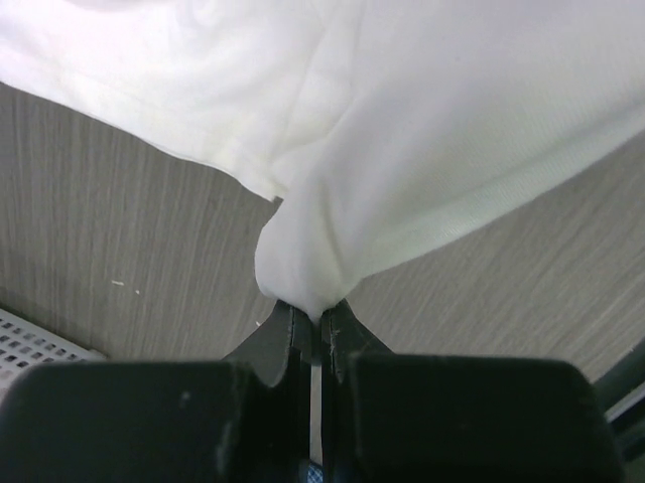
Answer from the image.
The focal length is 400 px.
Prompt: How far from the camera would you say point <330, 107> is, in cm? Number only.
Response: 19.6

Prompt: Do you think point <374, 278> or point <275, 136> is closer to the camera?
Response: point <275, 136>

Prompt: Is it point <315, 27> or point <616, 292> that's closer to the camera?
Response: point <315, 27>

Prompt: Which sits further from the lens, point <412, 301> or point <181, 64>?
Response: point <412, 301>

